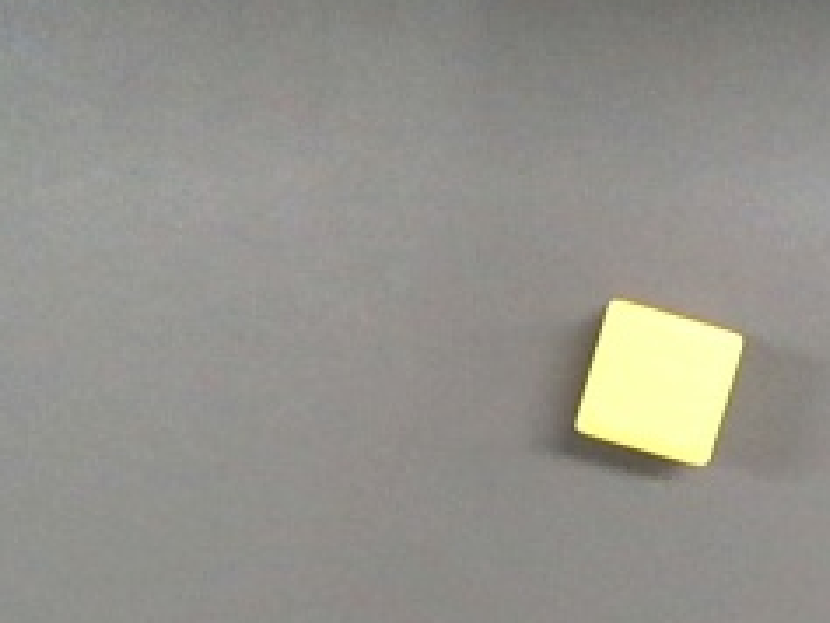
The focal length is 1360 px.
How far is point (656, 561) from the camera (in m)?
0.55
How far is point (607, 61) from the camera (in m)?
0.52
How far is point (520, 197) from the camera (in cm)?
52.9
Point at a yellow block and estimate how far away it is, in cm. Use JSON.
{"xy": [663, 372], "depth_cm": 48.5}
